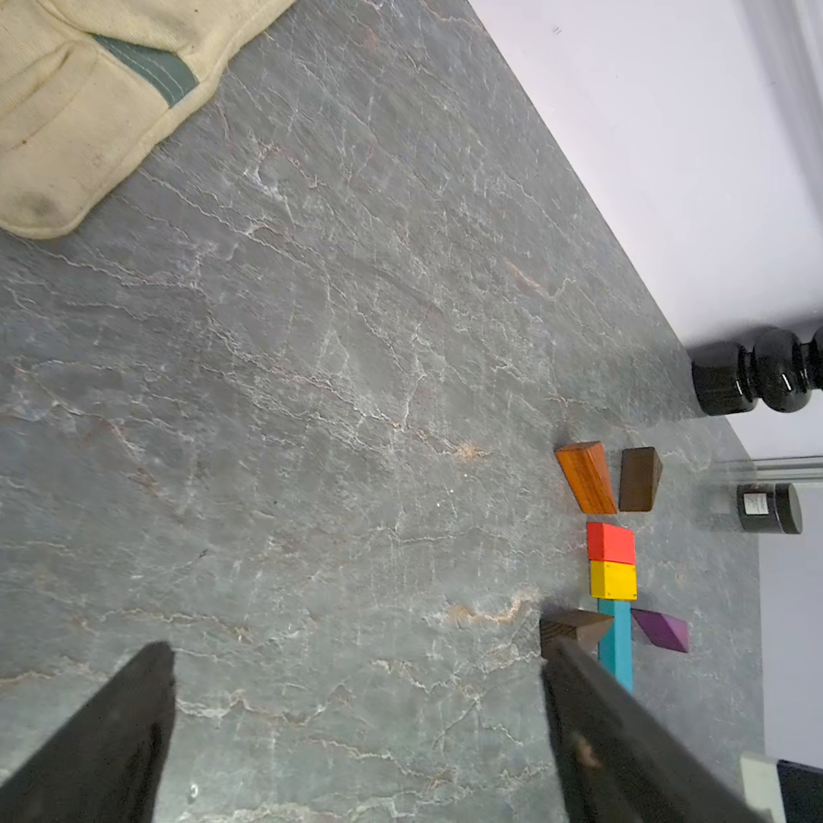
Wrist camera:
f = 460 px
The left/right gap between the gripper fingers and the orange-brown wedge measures 198 mm to the right.
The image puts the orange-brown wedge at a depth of 391 mm.
